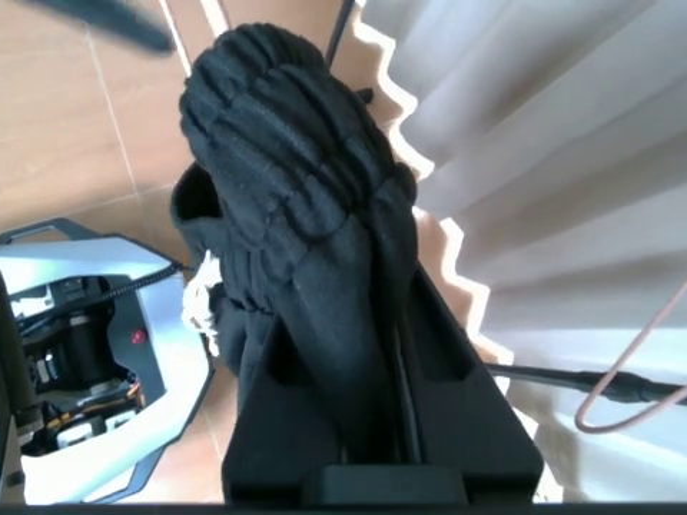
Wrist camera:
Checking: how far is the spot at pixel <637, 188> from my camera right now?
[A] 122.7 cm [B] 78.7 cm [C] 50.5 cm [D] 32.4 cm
[B] 78.7 cm
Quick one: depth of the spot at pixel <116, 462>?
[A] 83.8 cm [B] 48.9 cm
[A] 83.8 cm
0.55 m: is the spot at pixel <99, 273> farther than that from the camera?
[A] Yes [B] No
[A] Yes
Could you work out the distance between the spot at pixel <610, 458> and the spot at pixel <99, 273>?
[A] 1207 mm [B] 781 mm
[A] 1207 mm
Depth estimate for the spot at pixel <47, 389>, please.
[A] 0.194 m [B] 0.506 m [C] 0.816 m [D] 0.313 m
[C] 0.816 m
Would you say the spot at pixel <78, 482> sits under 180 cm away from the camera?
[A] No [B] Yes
[B] Yes
